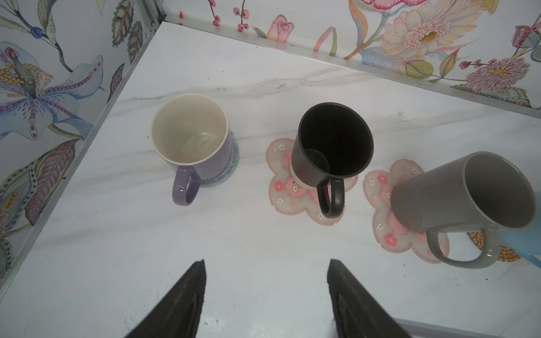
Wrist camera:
**Question:** my fingertips and the pink flower coaster at <281, 188>, less than 0.4 metres apart? Return a boolean.
**Answer:** True

**Question:** How far away does the black mug at <333, 142> sit from the point where this was shot? [m]
**Answer:** About 0.273 metres.

**Question:** How far laterally do the gripper fingers have to travel to be aligned with the black mug at <333, 142>? [m]
**Answer:** Just about 0.094 metres right.

